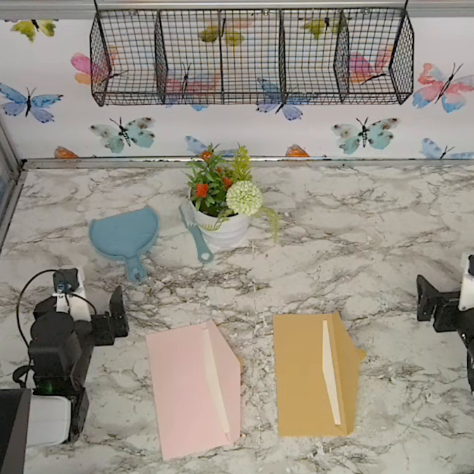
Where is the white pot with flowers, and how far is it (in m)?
(221, 190), 0.988 m
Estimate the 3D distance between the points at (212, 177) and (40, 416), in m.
0.51
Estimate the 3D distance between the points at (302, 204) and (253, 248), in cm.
16.4
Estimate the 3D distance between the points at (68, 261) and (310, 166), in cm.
58.1
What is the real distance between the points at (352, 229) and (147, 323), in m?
0.46
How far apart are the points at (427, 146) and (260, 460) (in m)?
0.80
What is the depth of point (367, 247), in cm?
108.9
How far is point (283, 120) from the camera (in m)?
1.20
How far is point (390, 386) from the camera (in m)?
0.91
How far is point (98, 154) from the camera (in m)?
1.27
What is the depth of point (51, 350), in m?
0.68
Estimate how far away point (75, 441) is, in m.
0.69
